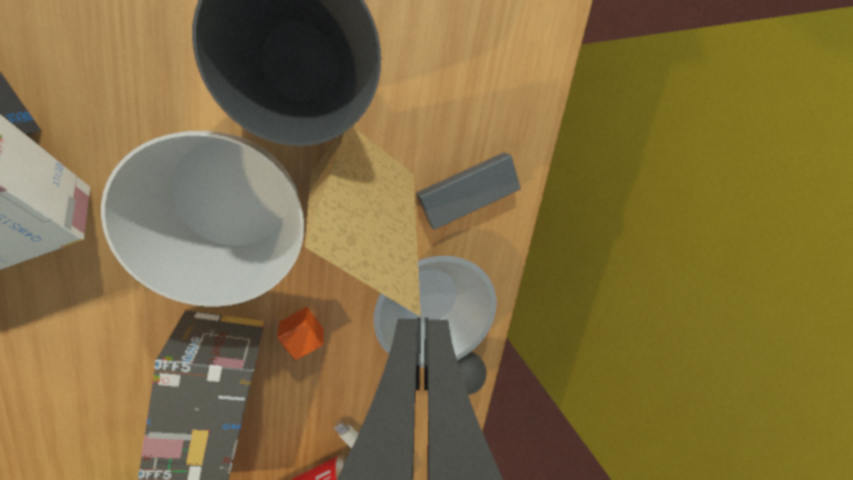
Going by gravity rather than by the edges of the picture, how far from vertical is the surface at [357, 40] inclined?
9°
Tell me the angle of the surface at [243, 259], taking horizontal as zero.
78°
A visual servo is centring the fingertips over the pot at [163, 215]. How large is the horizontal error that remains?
9 centimeters
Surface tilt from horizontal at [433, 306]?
0°
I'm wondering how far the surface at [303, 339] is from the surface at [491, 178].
20 centimeters
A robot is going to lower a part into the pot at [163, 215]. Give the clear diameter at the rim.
10 centimeters
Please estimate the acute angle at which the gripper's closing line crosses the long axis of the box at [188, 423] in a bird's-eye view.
73°
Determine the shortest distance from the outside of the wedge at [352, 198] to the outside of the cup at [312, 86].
2 centimeters
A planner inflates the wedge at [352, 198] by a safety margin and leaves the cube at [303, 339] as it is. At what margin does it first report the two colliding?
10 centimeters
